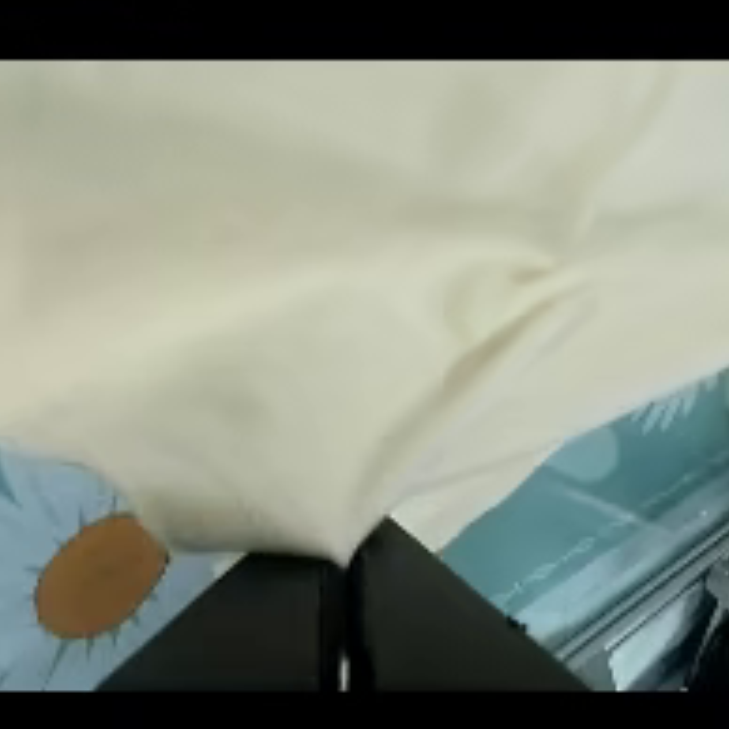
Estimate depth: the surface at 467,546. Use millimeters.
It's about 369 mm away.

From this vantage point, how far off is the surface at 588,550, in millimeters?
Maybe 459 mm.

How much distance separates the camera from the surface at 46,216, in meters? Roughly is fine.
Approximately 0.19 m.

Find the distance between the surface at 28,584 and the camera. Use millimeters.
About 220 mm.

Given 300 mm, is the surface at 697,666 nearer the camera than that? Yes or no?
No.

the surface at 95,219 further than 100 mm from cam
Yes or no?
Yes.

